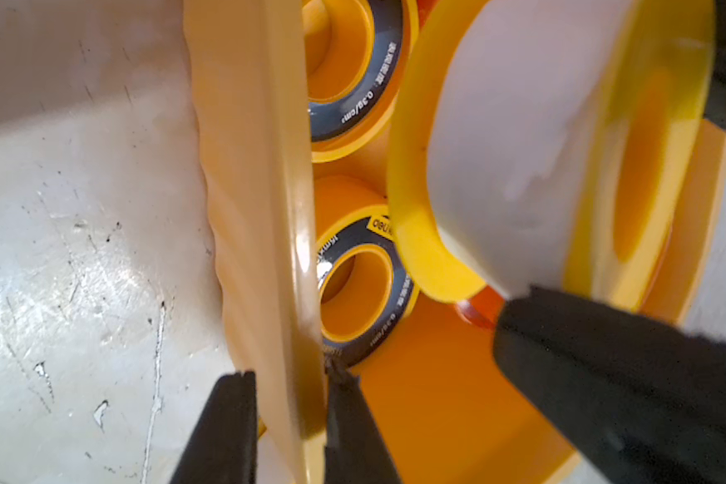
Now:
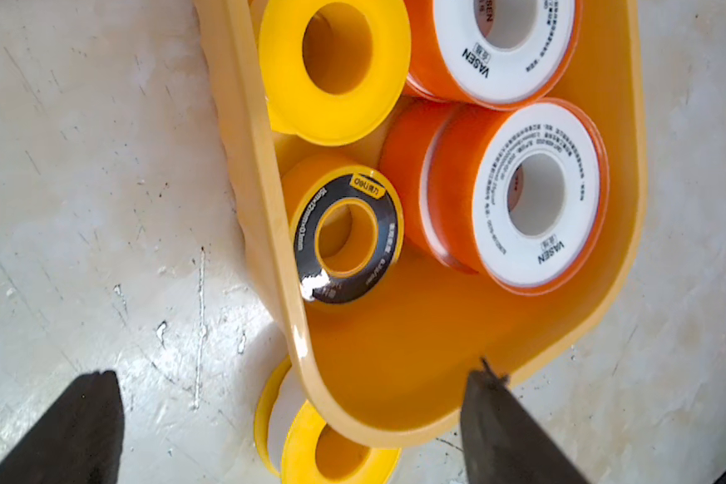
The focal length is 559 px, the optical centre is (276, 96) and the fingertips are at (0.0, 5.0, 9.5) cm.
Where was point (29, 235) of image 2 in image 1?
out of view
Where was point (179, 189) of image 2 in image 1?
[135, 229]
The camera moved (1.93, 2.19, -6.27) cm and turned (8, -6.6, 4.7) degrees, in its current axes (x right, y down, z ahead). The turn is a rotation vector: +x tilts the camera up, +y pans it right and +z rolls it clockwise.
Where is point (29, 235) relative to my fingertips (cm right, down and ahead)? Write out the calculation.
Same point in image 1: out of view, so can't triangulate
Depth ≈ 17.9 cm
Right of the camera ≈ -7.9 cm
Down from the camera ≈ 4.2 cm
Offset = (right, down, depth) - fingertips = (-7.9, 4.2, 17.9) - (0.0, 5.0, 9.5) = (-7.9, -0.8, 8.4) cm
Between the fingers? no
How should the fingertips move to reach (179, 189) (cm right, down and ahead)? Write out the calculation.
Same point in image 1: (135, 229)
Lens distortion: small
Corrected for the turn = (135, 229) rotated by (-8, 6.6, -4.7) degrees = (212, 320)
Parallax in y = 320 - 189 = 131 px
Pixels from centre = 320 - 96 = 224 px
Depth = (focal length × move down - pixels from centre × move ahead) / parallax = (559 × 2.19 - 224 × (-6.27)) / 131 = (1224.21 - (-1404.48)) / 131 = 2628.69 / 131 = 20.1 cm
Right of the camera ≈ -3.5 cm
Down from the camera ≈ 3.1 cm
Offset = (right, down, depth) - fingertips = (-3.5, 3.1, 20.1) - (0.0, 5.0, 9.5) = (-3.5, -1.9, 10.6) cm
Between the fingers? no
